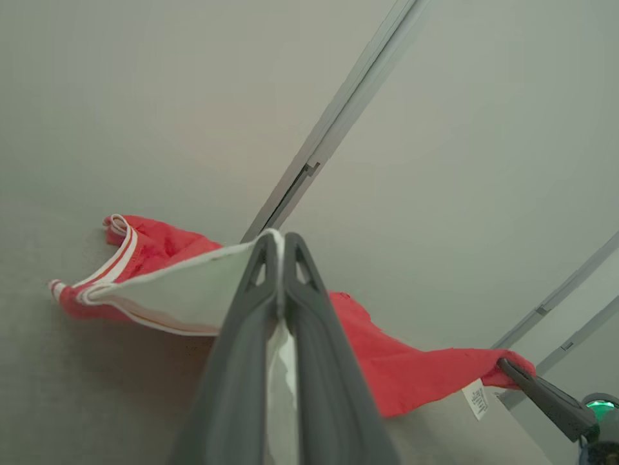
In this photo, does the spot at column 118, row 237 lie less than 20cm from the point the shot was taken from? No
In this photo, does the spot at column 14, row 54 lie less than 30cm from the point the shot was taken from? No
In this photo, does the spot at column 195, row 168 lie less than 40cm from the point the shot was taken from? No
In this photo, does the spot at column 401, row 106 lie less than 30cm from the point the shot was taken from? No
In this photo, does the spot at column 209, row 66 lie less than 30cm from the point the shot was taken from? No
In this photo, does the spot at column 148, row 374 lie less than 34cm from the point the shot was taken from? Yes
